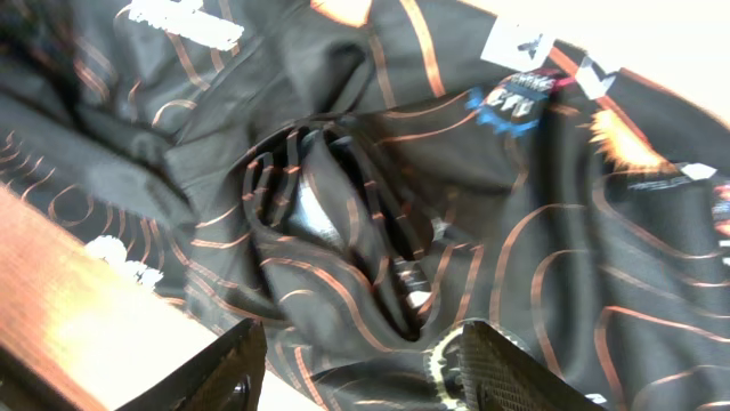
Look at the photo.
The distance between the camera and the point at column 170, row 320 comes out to 231 mm.
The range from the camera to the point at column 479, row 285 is 156 mm.
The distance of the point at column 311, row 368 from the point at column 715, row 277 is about 173 mm.
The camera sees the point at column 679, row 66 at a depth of 135 mm.
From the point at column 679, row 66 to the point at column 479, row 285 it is 110 mm.
